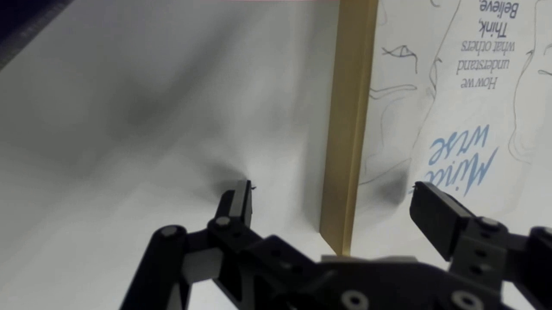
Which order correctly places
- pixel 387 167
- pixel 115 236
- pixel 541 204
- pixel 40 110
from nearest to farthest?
pixel 40 110, pixel 115 236, pixel 387 167, pixel 541 204

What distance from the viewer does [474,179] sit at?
215 mm

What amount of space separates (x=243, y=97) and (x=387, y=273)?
0.320ft

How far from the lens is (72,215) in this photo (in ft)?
0.444

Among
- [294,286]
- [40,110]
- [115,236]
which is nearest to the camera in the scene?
[294,286]

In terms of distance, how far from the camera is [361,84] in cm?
13.9

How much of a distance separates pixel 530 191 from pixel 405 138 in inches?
7.18

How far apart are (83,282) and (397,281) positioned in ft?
0.487

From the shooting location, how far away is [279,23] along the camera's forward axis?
0.137m

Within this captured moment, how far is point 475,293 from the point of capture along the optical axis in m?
0.071

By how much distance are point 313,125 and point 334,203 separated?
0.048 metres

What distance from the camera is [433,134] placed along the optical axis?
179mm

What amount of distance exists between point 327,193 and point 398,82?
0.072 meters

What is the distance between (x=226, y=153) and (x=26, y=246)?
0.098 metres

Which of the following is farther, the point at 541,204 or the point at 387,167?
the point at 541,204

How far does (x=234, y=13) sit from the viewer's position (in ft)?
0.423

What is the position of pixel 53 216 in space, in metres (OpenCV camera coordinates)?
(-0.098, 0.028, 0.133)

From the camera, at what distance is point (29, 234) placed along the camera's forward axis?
13.2 cm

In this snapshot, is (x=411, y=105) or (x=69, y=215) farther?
(x=411, y=105)

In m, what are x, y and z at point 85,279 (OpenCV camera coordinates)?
(-0.093, 0.062, 0.148)

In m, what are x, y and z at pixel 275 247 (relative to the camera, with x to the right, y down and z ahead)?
(0.001, 0.029, 0.093)

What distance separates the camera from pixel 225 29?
13.0 cm

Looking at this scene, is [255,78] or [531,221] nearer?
[255,78]
